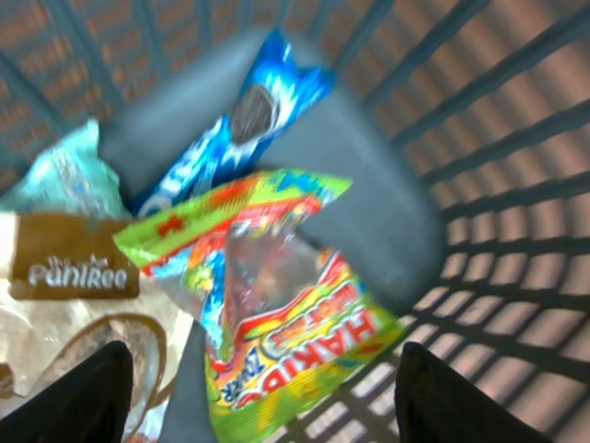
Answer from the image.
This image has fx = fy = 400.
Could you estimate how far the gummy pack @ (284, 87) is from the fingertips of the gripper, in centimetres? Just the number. 22.7
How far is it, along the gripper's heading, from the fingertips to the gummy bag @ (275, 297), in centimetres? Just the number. 13.4
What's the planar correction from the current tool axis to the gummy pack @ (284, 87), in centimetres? right 1.7, up 3.4
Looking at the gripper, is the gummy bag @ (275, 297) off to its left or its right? right
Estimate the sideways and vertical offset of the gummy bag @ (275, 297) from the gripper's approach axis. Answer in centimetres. right 1.0, down 8.0
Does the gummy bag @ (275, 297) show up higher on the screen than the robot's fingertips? yes
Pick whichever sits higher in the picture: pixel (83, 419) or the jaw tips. the jaw tips
